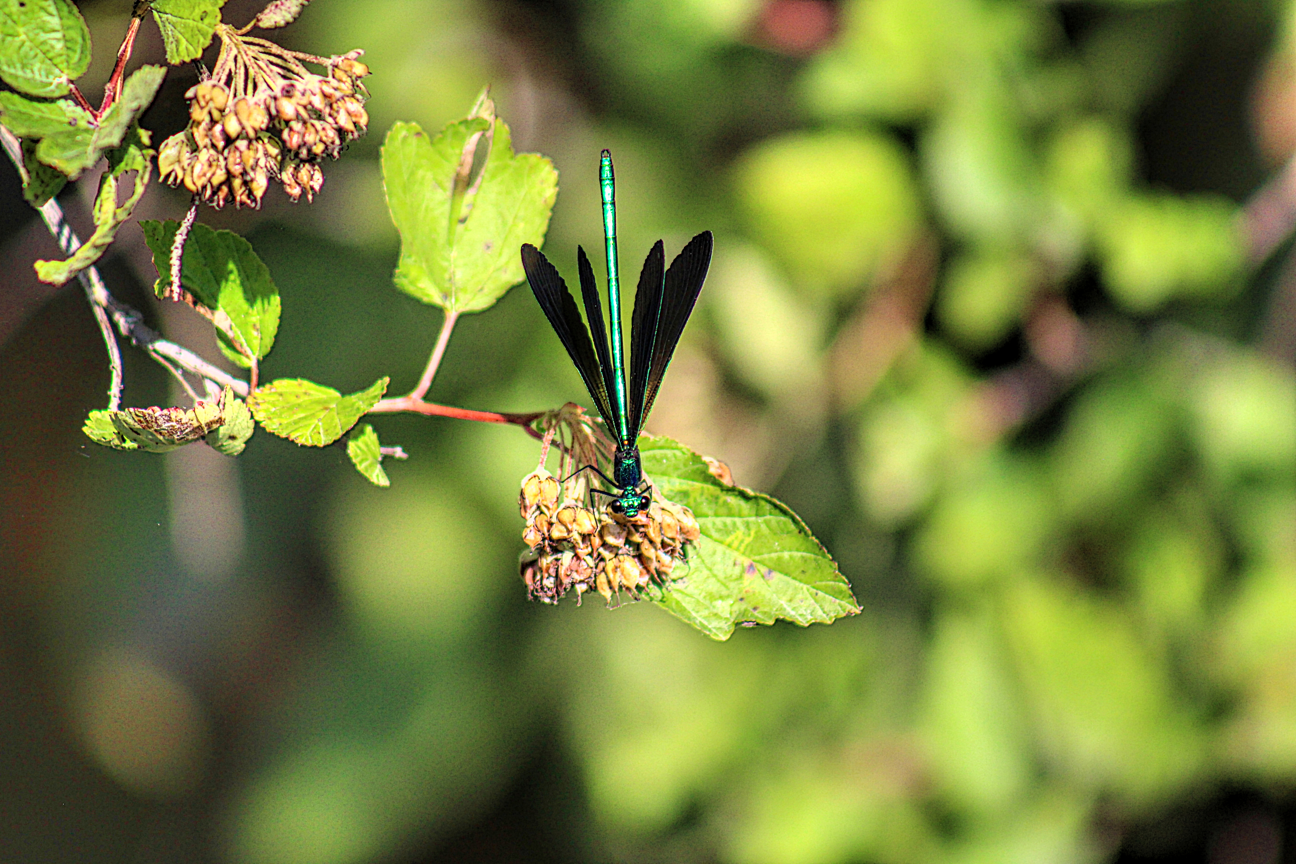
[INFO] the reddish stem at (455, 412) depth from viewpoint (centimetres): 15
[INFO] range the spent flower head at (265, 123) to the green leaf at (743, 552) (centimetres): 8
[INFO] line length the surface at (239, 137) to the reddish stem at (455, 412) (centimetres): 5
[INFO] the surface at (300, 157) z-depth (centimetres): 13
[INFO] the surface at (313, 119) to the surface at (790, 563) dist (centimetres): 9
